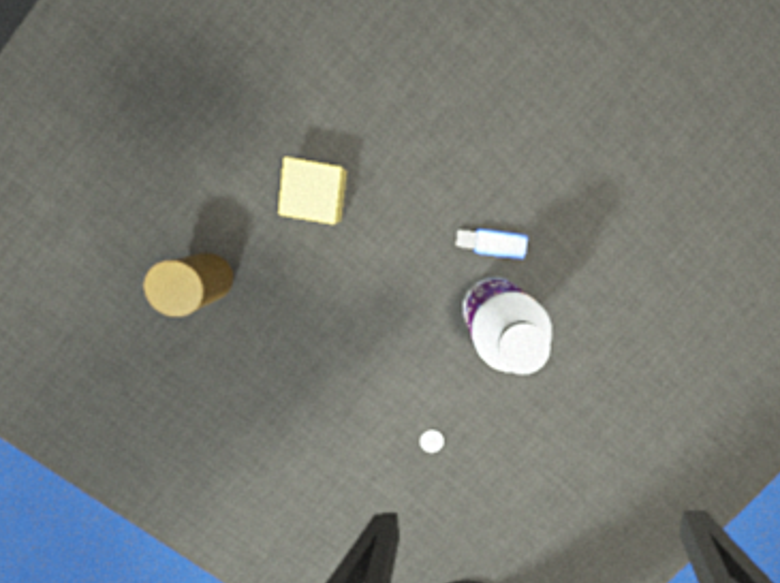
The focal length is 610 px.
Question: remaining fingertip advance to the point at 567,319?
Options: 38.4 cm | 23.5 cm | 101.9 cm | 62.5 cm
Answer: 38.4 cm

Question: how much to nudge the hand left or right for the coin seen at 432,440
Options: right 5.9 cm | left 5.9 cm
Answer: left 5.9 cm

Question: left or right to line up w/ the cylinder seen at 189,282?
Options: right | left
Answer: left

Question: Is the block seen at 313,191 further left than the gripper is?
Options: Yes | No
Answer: Yes

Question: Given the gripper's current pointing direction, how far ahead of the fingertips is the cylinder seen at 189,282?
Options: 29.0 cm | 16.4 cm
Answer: 29.0 cm

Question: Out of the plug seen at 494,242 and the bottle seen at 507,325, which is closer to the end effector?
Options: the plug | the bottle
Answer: the bottle

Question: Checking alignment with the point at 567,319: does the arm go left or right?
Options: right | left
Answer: right

